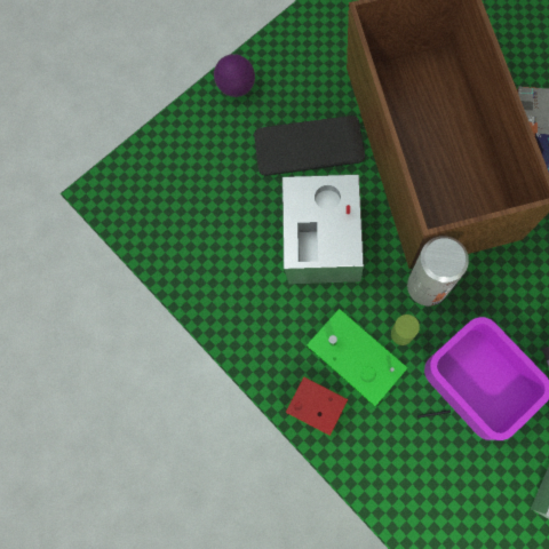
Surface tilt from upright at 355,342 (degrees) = 90
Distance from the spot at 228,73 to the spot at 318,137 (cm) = 14.7
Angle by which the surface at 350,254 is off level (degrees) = 0
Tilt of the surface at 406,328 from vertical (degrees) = 90
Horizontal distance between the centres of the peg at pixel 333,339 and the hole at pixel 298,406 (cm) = 9.0
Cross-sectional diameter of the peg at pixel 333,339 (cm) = 1.0
